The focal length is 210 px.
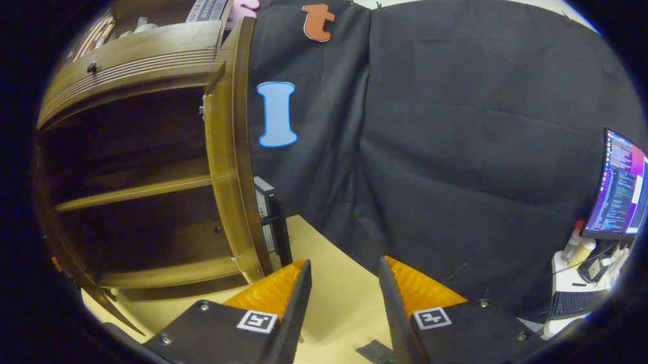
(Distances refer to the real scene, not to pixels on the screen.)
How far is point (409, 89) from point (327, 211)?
0.871 m

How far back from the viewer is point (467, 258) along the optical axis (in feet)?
2.144

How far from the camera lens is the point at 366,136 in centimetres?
110.3

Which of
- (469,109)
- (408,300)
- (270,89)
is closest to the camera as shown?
(408,300)

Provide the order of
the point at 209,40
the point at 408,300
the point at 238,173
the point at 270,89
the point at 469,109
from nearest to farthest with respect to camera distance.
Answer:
the point at 408,300, the point at 238,173, the point at 209,40, the point at 469,109, the point at 270,89

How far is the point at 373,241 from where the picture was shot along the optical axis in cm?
114.6

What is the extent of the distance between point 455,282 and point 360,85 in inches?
50.20

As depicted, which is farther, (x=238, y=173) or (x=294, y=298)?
(x=238, y=173)

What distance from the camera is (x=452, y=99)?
667 mm

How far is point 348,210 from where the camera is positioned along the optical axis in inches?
49.41

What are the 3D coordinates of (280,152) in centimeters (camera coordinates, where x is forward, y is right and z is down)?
(94.1, -20.3, -15.3)

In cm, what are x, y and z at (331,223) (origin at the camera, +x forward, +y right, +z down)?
(124.1, 4.1, 29.0)

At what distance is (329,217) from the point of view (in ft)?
4.025

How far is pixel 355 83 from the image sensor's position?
1.061 meters

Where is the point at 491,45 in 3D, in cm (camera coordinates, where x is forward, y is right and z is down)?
(43.6, 64.8, -61.8)

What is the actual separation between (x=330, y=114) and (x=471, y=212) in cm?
83.3

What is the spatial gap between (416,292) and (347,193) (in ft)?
3.786

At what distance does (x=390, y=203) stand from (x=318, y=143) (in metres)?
0.497

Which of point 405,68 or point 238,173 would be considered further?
point 405,68

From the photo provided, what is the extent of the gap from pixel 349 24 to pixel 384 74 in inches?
19.40

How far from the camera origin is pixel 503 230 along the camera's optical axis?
1.740 ft

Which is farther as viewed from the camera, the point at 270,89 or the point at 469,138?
the point at 270,89

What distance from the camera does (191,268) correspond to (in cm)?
45.0
